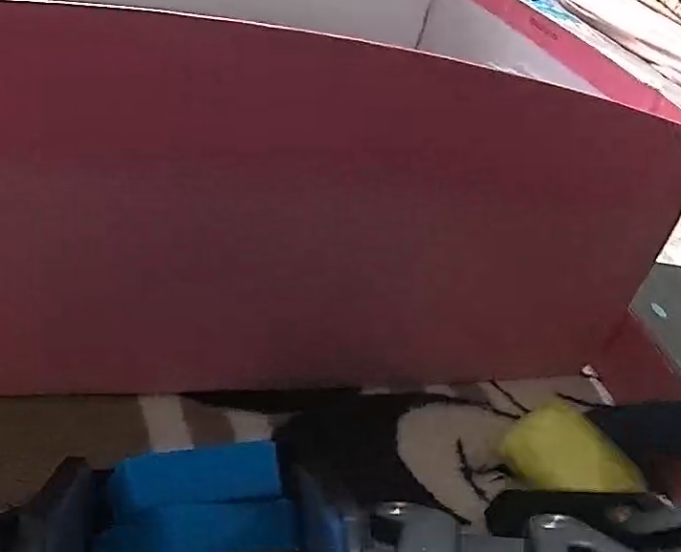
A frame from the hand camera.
How far do you reckon the surface at (357, 159) is from the surface at (133, 130) in cm? Tell me briefly. Measured point to point, the surface at (357, 159) and the surface at (133, 130) are 5.1cm apart.
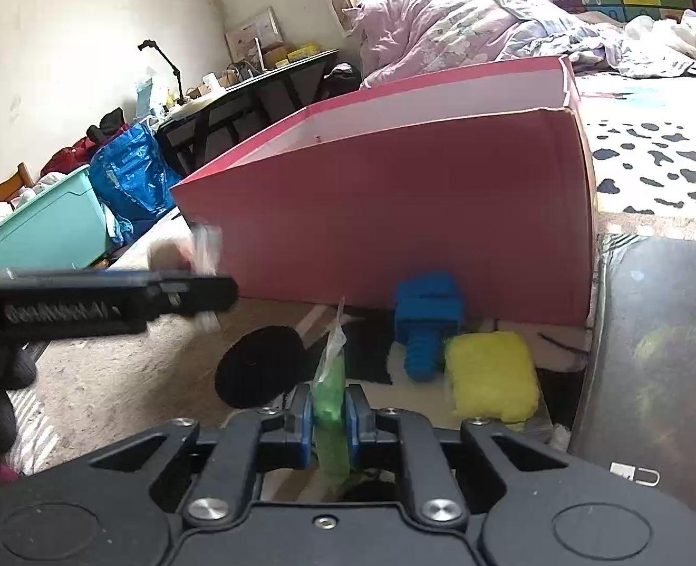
How far do you reckon the surface at (210, 289) is from the surface at (410, 340) in cm? Tell me briefly. Measured point to point, the surface at (210, 289) and the surface at (410, 340) are 9.5cm apart.
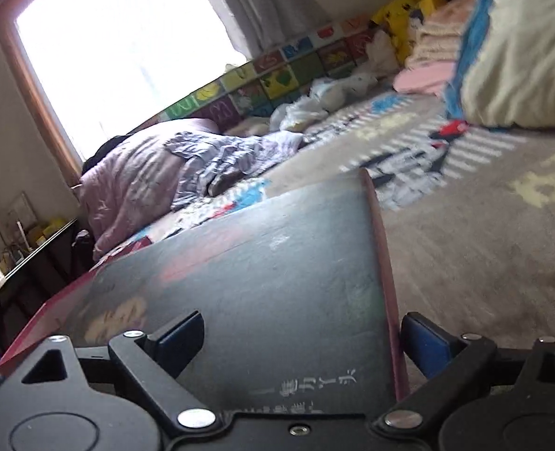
How far do you reckon the surface at (20, 192) is from the surface at (143, 423) in cm? Tell me briefly. Measured point to point, the surface at (20, 192) and the surface at (143, 423) are 238.1cm apart.
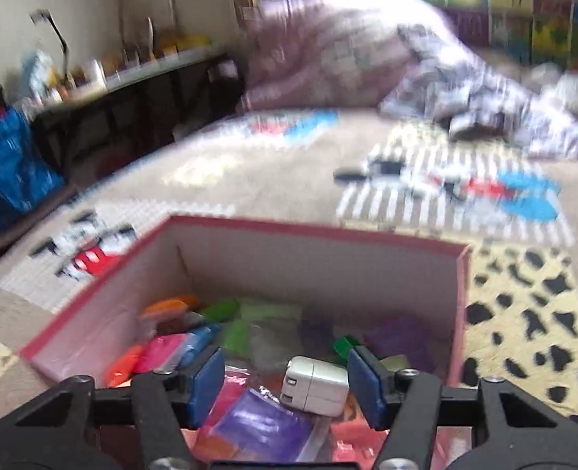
How far do you reckon the surface at (413, 115) is from the surface at (560, 384) in cm? Tell me briefly. Measured point to point, the surface at (413, 115) and the surface at (560, 384) are 83.3cm apart.
